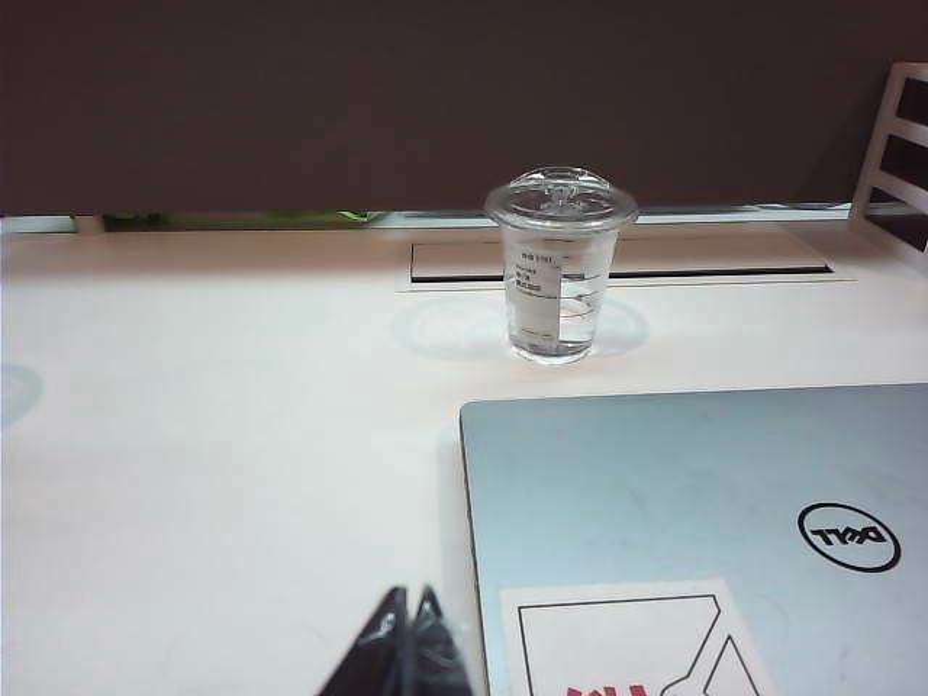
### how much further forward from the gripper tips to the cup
31.8 cm

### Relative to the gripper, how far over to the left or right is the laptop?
Right: 12.1 cm

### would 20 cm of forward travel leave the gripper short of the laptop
No

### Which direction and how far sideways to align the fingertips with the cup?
Right: 5.5 cm

